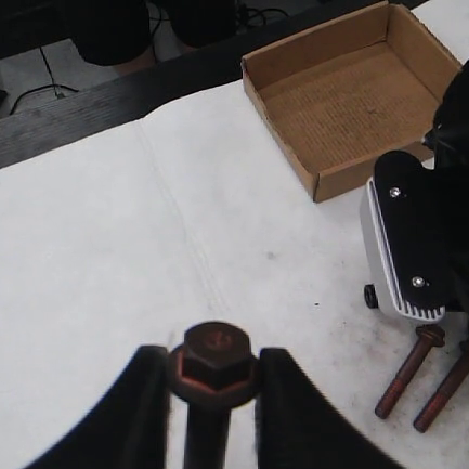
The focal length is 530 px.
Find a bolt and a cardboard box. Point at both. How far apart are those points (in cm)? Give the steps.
Bolt: pixel (217, 348), depth ≈ 10.5 cm
Cardboard box: pixel (346, 103), depth ≈ 49.7 cm
Difference in the image plane ≈ 19.6 cm
Depth difference = 49.7 − 10.5 = 39.2 cm
Distance = √(difference in the image plane² + depth difference²) = √(19.6² + 39.2²) = 43.8 cm
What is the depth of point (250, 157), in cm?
47.7
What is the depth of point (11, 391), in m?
0.394
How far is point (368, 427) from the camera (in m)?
0.353
